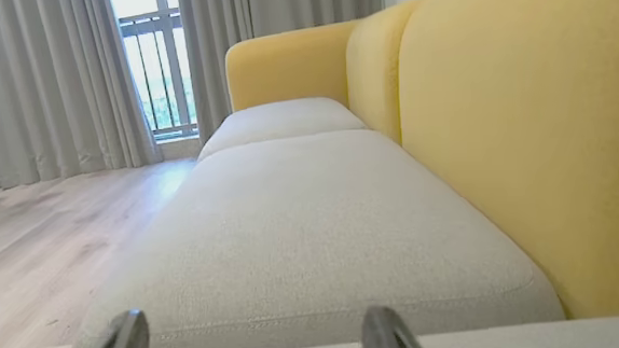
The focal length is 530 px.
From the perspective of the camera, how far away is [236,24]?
3.639 meters

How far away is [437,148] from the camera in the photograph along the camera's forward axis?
3.812ft

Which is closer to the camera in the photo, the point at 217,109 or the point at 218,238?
the point at 218,238

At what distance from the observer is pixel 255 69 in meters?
2.822

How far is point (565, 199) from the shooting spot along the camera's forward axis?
61.2cm

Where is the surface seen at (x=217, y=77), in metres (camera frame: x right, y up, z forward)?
(-0.625, 0.637, 3.697)

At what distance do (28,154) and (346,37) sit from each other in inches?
96.78

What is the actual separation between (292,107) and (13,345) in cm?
151.2

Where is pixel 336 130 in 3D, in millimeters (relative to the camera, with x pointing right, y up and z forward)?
(78, 123, 1670)

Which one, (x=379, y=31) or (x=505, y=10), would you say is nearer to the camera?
(x=505, y=10)

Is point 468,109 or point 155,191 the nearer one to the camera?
point 468,109

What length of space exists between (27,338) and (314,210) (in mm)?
972

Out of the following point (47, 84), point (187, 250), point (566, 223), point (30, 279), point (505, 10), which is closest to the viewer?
point (566, 223)

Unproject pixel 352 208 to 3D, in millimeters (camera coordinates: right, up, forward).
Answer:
(61, -52, 796)

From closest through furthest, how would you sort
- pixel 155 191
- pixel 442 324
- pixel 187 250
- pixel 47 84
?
pixel 442 324, pixel 187 250, pixel 155 191, pixel 47 84

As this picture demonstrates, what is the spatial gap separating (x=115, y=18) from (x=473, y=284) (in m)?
3.540

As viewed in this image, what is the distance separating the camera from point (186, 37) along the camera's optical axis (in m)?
3.652

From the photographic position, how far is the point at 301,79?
2803 mm

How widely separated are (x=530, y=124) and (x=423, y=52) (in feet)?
1.992

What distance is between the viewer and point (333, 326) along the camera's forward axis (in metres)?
0.542

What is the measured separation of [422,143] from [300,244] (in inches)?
28.05

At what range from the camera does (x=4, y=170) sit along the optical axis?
3.745 m

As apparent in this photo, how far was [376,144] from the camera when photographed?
4.242ft
